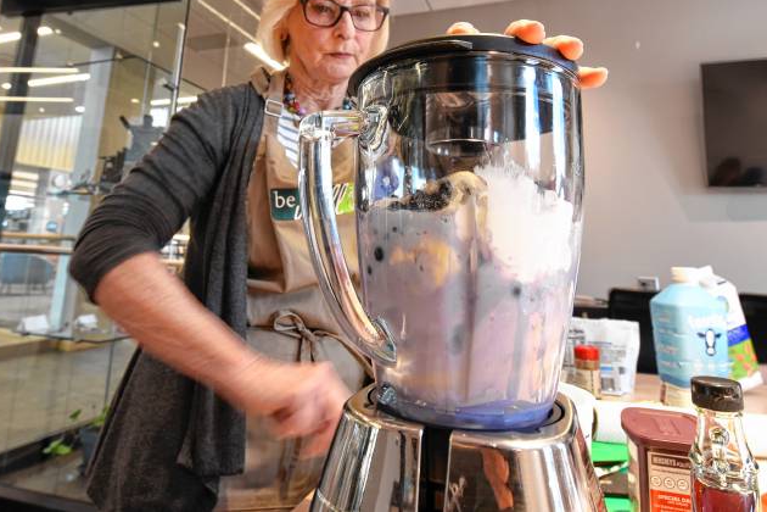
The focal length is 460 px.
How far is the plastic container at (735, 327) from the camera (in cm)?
76.6
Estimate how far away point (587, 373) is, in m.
0.763
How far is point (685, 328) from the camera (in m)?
0.700
